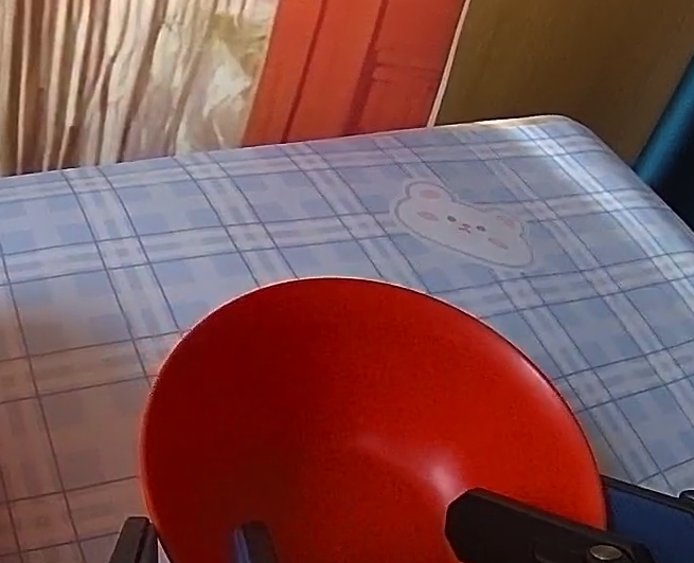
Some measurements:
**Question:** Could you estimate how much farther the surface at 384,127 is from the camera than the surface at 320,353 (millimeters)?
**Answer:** The surface at 384,127 is farther by 194 millimeters.

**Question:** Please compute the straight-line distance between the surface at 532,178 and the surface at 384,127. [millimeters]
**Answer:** Just about 81 millimeters.

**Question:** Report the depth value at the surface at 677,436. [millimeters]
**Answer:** It's roughly 269 millimeters from the lens.

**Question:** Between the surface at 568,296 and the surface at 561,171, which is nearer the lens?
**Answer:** The surface at 568,296, it seems.

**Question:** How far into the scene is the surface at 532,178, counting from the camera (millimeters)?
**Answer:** Somewhere near 378 millimeters.

